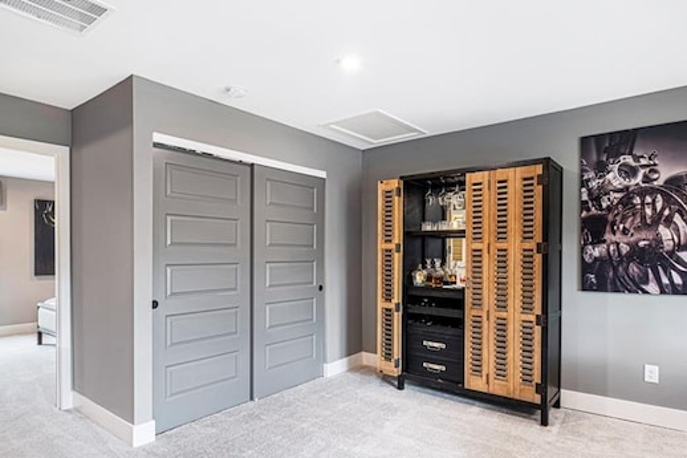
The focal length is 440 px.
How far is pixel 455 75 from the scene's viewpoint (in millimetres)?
2992

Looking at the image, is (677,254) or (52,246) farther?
(52,246)

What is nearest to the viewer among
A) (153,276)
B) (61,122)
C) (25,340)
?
(153,276)

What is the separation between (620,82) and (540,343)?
6.25ft

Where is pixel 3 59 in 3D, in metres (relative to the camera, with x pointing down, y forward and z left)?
(-1.02, 2.70, 2.05)

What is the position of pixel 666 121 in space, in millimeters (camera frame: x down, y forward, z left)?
(-769, 3261, -2324)

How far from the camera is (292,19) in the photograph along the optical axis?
2.27m

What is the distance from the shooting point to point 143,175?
298 cm

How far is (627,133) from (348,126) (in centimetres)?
224

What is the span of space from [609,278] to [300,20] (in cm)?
291

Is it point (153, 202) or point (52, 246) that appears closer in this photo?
point (153, 202)

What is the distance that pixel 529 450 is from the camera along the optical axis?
2760mm

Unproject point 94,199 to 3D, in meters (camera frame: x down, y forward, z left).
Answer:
(-0.22, 3.31, 1.86)

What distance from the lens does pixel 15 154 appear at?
5.18 meters

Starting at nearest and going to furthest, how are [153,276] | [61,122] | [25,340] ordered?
1. [153,276]
2. [61,122]
3. [25,340]

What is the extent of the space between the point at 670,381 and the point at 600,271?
893mm

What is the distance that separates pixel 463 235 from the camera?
4.09m

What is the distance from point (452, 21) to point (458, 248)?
7.93ft

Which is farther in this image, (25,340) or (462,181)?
(25,340)

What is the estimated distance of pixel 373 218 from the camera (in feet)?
16.1

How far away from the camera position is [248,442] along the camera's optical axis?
2861 millimetres

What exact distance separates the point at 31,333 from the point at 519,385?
692 centimetres

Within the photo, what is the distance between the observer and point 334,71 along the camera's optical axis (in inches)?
114
